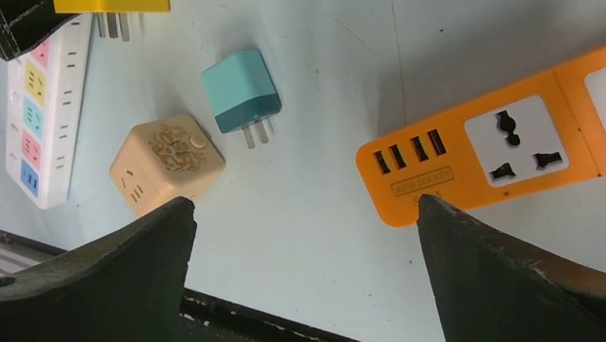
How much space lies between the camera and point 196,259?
386mm

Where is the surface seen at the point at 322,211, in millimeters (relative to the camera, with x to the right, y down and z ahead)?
(14, 28, 289)

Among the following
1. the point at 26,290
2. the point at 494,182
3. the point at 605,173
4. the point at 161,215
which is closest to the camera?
the point at 26,290

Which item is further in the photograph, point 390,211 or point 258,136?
point 258,136

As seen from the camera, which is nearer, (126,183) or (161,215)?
(161,215)

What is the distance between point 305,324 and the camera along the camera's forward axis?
1.087 feet

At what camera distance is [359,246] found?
28.1cm

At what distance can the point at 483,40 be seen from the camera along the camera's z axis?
0.203 m

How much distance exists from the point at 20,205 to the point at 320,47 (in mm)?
531

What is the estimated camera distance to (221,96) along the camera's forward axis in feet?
0.906

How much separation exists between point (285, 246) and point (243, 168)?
0.067 meters

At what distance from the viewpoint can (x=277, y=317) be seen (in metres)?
0.348

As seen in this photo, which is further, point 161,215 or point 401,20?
point 401,20

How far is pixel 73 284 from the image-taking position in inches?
2.95

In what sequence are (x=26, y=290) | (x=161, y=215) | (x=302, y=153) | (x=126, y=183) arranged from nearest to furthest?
(x=26, y=290) → (x=161, y=215) → (x=302, y=153) → (x=126, y=183)

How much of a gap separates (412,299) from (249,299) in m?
0.150

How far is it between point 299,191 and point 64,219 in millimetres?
366

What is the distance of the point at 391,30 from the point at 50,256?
56.4 cm

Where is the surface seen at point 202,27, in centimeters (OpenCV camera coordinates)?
(-7.3, -10.5, 30.3)

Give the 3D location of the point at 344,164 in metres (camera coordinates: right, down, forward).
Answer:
(0.027, -0.005, 0.268)

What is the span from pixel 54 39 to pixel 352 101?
0.938 feet

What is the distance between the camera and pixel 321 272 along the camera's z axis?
0.306 meters

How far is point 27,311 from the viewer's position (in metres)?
0.062
